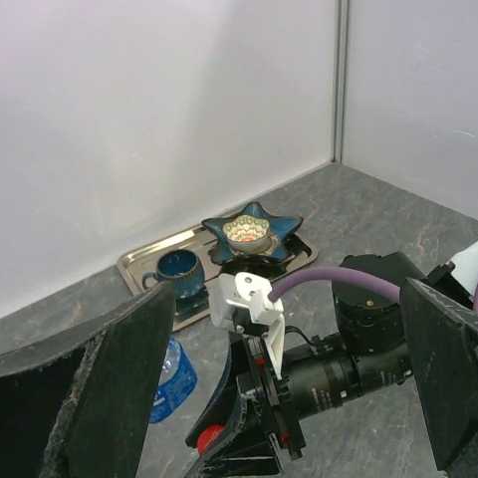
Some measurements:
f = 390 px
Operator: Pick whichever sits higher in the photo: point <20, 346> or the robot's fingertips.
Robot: the robot's fingertips
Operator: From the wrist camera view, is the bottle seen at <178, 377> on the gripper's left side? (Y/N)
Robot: Y
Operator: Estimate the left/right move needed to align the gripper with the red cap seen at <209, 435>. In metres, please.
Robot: left 0.069 metres
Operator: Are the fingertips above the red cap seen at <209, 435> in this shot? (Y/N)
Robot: Y
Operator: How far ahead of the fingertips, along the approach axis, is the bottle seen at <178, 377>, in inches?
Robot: 2.6 inches
